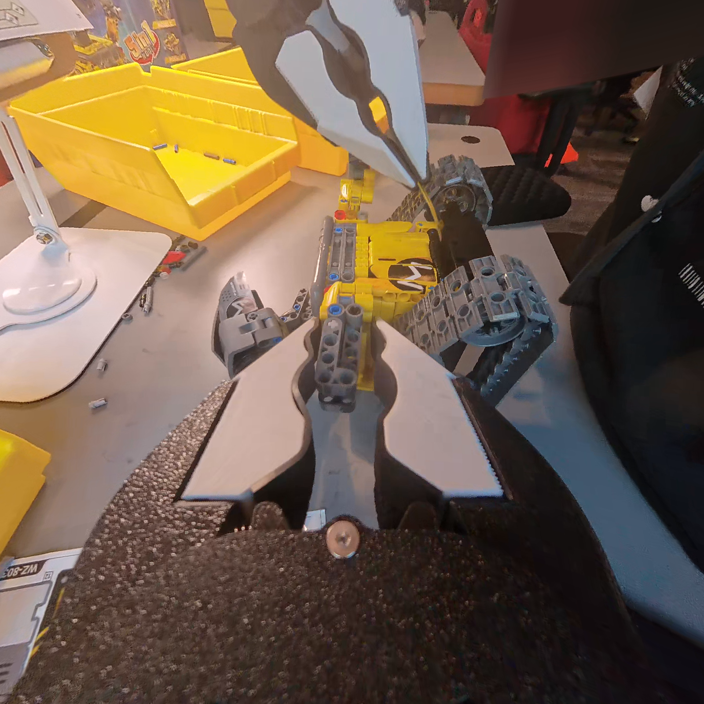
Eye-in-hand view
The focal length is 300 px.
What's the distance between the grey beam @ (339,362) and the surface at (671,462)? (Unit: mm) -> 228 mm.
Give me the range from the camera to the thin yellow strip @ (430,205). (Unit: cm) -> 18.7 cm.
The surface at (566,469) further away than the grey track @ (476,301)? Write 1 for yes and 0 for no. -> 1
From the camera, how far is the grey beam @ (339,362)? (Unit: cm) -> 11.4 cm.
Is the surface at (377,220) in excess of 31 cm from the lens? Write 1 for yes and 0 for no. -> 1
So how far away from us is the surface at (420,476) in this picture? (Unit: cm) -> 6.7 cm.
